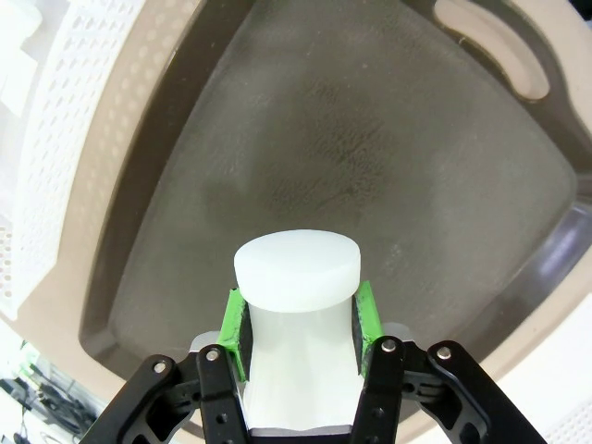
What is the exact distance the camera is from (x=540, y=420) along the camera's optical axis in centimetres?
30.5

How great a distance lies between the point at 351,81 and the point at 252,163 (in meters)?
0.076

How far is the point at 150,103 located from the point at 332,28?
0.108 meters

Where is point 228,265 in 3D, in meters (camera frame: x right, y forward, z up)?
(-0.048, 0.233, -0.025)

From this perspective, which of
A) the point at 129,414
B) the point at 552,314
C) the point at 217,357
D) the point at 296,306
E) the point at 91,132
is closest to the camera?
the point at 129,414

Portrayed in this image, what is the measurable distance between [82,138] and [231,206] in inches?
4.78

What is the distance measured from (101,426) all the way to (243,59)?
18.6 cm

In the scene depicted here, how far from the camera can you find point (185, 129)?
7.62 inches

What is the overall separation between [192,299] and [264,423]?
0.452 feet

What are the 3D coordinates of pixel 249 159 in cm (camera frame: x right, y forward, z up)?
(-2.9, 20.0, 4.3)

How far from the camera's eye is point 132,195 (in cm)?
19.8

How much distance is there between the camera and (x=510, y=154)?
18.0 centimetres

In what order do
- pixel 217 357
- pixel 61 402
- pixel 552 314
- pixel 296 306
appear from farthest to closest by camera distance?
1. pixel 61 402
2. pixel 552 314
3. pixel 296 306
4. pixel 217 357

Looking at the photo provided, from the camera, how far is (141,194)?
204 millimetres

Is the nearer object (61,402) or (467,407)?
(467,407)

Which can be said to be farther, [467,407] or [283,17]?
[283,17]

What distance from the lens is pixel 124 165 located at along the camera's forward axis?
17.7cm

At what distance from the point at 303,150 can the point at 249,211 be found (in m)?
0.053

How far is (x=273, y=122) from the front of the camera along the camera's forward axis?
0.619 ft

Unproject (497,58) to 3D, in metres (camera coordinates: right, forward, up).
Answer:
(0.119, 0.155, 0.102)

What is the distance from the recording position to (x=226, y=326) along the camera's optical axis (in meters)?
0.120

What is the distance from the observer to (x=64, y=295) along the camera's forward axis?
273mm

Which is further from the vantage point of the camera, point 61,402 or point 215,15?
point 61,402
